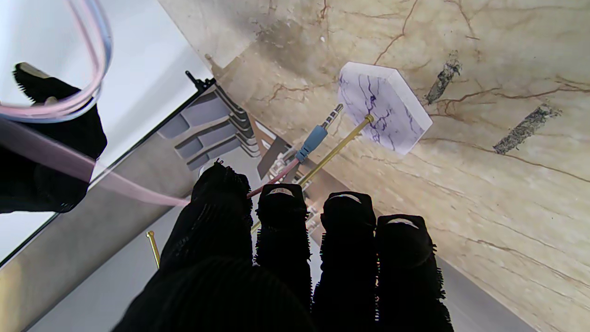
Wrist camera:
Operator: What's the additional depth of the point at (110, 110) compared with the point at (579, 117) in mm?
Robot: 1245mm
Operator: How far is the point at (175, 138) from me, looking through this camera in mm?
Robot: 912mm
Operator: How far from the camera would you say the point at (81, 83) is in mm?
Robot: 1249mm
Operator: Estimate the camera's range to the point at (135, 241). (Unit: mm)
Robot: 719mm
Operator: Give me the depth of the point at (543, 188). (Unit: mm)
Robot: 169mm
